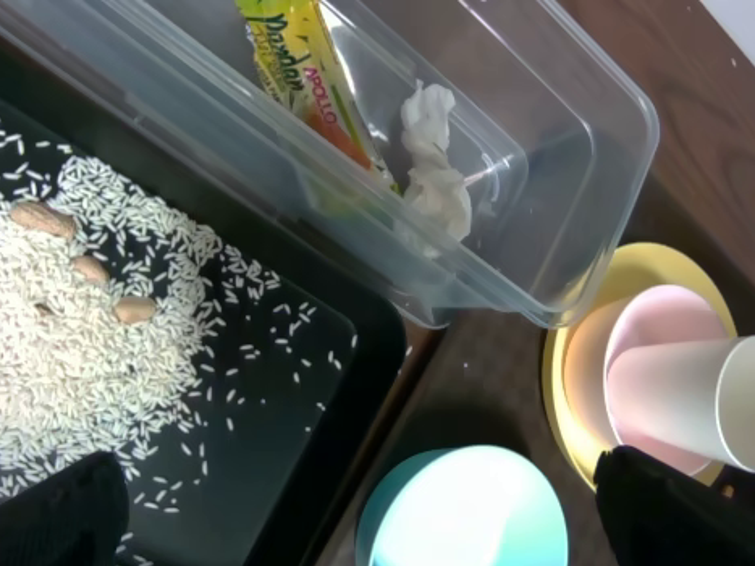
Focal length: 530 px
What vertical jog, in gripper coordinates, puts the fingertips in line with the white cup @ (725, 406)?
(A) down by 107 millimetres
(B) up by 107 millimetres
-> A
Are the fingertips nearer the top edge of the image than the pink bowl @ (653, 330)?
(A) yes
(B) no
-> B
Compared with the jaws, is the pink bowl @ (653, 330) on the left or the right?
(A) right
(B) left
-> A
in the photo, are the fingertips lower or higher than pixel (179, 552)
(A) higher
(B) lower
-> A
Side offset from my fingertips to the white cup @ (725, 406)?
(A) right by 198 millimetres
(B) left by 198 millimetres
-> A
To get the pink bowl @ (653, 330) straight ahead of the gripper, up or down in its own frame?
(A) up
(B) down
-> B
